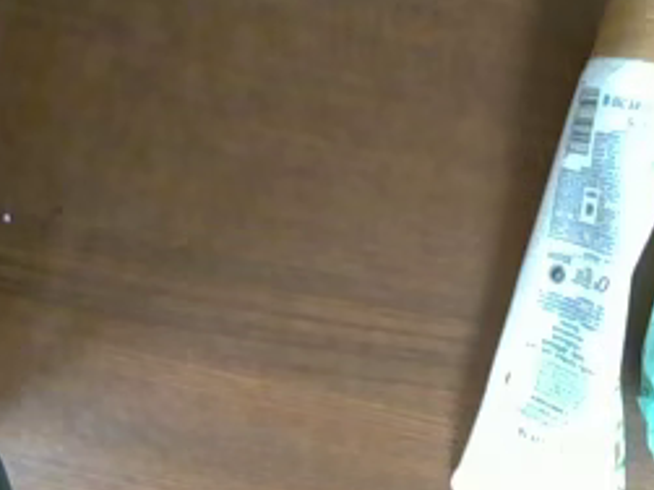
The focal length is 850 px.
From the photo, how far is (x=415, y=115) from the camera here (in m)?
0.356

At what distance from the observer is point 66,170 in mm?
374

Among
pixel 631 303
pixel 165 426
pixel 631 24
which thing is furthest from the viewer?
pixel 165 426

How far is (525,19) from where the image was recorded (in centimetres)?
34.8

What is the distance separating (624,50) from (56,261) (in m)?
0.249

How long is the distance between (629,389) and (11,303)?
264mm

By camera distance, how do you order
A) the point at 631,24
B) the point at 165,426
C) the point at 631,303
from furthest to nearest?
the point at 165,426 > the point at 631,303 > the point at 631,24

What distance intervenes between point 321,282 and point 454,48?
0.114 meters

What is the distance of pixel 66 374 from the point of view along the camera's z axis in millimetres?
378

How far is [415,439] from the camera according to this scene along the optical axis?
0.362m

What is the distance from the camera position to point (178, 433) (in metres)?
0.374

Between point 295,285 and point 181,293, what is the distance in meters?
0.049

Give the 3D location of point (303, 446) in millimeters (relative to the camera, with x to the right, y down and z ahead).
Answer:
(-8, 85, 368)

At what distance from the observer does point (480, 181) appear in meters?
0.354

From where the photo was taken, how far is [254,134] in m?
0.364

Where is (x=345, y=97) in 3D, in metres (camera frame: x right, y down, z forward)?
(0.009, -0.063, 0.359)

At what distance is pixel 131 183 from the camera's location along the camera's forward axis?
37.1 centimetres

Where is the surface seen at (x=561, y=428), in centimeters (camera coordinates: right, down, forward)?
(8.9, 6.9, 31.5)

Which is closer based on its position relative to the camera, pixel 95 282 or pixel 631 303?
pixel 631 303

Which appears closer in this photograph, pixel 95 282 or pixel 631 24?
pixel 631 24

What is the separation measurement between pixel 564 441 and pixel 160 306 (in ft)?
0.576

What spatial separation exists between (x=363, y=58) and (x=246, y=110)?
54 millimetres

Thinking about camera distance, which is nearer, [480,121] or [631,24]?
[631,24]
